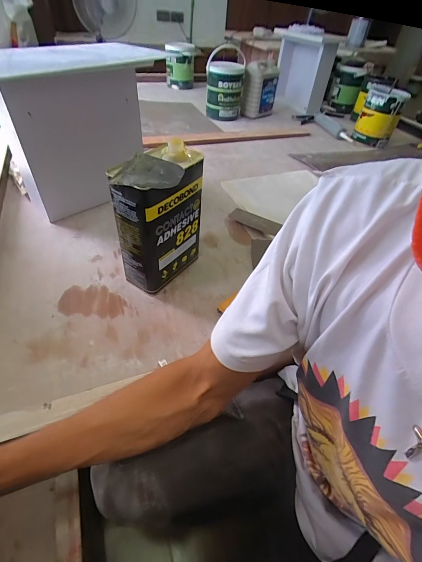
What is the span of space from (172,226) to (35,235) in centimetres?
39.7

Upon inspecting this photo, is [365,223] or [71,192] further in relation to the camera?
[71,192]

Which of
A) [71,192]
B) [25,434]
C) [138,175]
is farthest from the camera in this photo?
[71,192]

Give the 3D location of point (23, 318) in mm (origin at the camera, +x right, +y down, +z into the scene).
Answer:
(-344, 68, 547)

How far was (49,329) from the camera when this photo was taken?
0.54 meters

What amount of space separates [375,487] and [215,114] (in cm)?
171.6

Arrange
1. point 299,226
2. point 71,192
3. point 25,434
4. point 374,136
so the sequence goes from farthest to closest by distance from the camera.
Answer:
point 374,136, point 71,192, point 25,434, point 299,226

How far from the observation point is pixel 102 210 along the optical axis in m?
0.80

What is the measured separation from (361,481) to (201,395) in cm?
16.4

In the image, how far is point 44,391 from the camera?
0.46m

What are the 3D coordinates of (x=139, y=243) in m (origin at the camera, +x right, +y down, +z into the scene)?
(-0.123, -0.066, 0.511)

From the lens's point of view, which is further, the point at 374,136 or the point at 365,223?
the point at 374,136

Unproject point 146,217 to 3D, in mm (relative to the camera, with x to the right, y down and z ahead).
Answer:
(-102, -102, 465)

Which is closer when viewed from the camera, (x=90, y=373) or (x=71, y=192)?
(x=90, y=373)

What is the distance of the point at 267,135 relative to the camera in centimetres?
137.9

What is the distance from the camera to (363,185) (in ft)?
0.73

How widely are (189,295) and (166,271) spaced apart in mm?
69

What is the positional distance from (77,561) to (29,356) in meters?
0.30

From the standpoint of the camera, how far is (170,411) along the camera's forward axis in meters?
0.33

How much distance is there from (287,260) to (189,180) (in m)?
0.32

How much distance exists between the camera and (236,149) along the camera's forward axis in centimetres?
122.1

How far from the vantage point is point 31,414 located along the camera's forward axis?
39.5 centimetres

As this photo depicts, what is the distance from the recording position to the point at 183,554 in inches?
24.60
